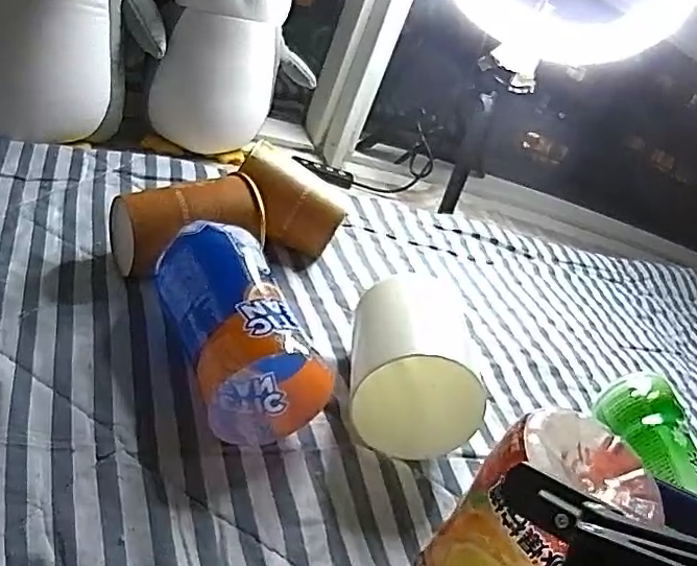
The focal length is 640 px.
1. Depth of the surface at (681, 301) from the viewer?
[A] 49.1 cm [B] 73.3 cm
[B] 73.3 cm
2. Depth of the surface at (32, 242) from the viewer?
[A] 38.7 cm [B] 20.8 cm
[A] 38.7 cm
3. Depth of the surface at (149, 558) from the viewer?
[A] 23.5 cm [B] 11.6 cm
[A] 23.5 cm
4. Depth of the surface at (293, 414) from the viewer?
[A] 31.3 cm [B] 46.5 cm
[A] 31.3 cm
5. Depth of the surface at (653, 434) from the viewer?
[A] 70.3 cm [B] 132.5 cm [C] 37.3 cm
[C] 37.3 cm
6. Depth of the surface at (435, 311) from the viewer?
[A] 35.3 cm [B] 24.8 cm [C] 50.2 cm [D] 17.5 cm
[A] 35.3 cm
